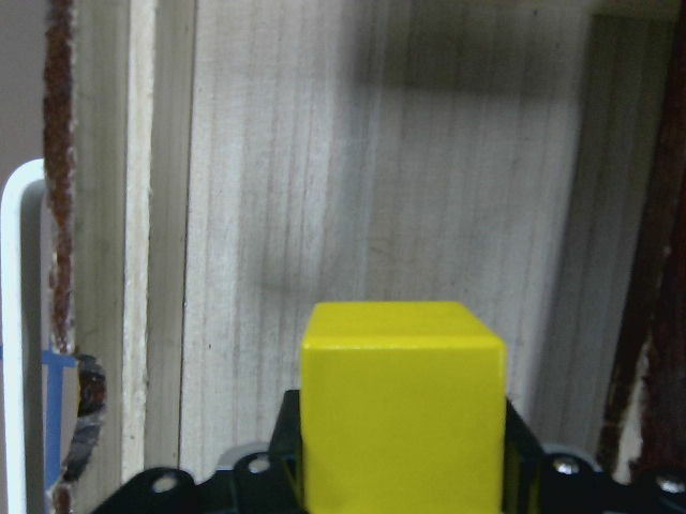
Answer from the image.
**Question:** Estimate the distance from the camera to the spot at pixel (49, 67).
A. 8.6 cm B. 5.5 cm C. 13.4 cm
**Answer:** C

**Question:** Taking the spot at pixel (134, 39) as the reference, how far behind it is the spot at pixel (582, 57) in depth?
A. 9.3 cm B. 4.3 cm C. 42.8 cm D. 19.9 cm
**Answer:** B

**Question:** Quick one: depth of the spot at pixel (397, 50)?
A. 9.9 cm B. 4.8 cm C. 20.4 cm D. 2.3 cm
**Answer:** C

